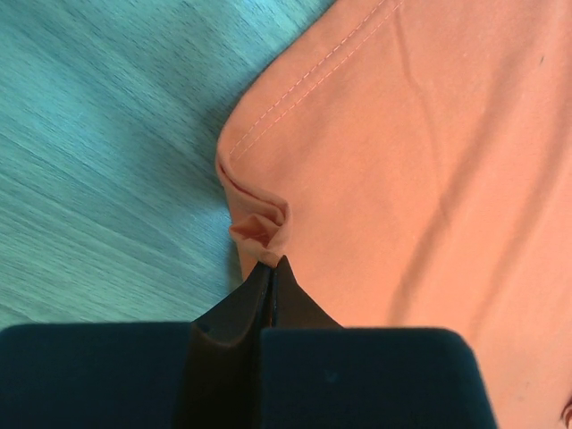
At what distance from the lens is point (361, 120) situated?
161mm

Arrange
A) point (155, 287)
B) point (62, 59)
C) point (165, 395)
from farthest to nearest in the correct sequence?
1. point (155, 287)
2. point (62, 59)
3. point (165, 395)

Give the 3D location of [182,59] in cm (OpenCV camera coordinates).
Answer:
(-4.0, -6.1, 13.1)

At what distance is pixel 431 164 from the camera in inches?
7.17

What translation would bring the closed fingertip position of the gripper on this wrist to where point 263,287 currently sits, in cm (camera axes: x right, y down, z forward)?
(-0.2, 0.4, -4.5)

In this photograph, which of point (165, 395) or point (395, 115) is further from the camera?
point (395, 115)

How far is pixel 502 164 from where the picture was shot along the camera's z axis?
19.4cm

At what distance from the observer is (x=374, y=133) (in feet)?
0.544

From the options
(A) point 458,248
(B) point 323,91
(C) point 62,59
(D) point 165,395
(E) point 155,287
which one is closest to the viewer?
(D) point 165,395

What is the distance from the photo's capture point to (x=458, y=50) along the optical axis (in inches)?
6.14

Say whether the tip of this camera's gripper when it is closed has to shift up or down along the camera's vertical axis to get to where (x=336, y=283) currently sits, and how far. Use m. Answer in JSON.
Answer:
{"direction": "down", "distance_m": 0.022}

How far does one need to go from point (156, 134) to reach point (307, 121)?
6.4 cm

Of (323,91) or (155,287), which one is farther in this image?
(155,287)

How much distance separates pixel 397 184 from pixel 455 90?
2.04 inches

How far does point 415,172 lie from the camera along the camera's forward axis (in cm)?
18.2

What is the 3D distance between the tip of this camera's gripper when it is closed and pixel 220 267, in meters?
0.044

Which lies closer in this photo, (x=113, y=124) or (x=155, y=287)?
(x=113, y=124)

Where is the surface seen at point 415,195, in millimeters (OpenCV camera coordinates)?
(68, -13, 189)

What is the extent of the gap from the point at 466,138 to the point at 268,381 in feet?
0.608

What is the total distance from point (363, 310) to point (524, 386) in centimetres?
23.1

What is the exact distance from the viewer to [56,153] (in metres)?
0.136

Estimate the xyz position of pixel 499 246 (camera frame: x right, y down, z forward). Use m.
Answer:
(0.137, 0.017, 0.226)

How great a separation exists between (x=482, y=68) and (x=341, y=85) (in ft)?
0.231

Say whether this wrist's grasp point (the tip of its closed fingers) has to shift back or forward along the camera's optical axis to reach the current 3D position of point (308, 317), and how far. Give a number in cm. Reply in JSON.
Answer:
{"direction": "back", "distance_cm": 6.8}

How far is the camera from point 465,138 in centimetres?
18.0

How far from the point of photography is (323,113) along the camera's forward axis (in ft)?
0.509

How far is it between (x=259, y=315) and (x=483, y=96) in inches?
6.20
